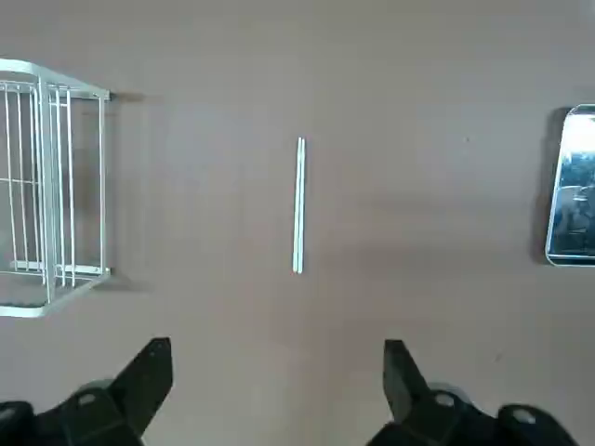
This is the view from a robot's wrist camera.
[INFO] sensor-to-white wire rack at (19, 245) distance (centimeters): 62.5
